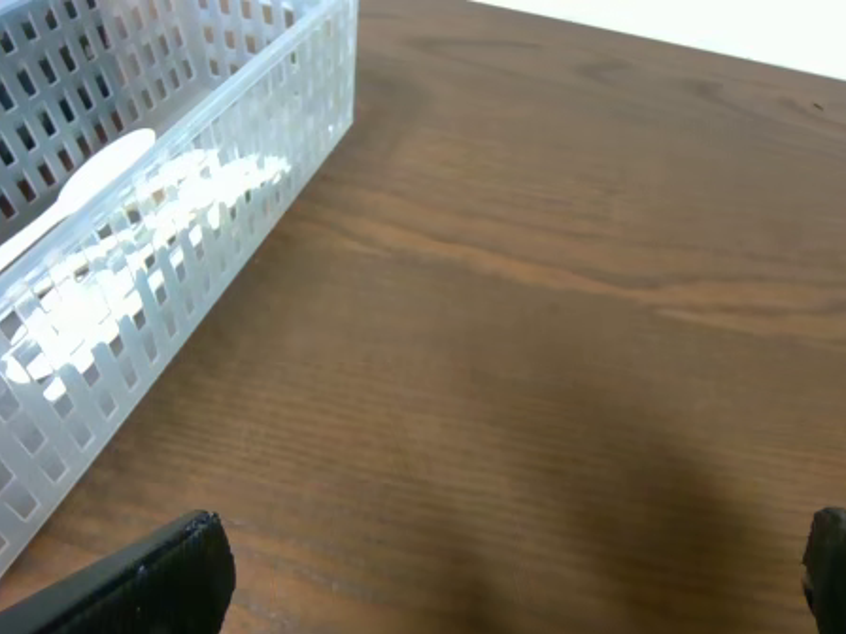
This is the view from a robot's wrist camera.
finger alignment to the white basket at <44, 76> - 0.227 m to the left, then 0.064 m up
the white basket at <44, 76> camera depth - 0.296 m
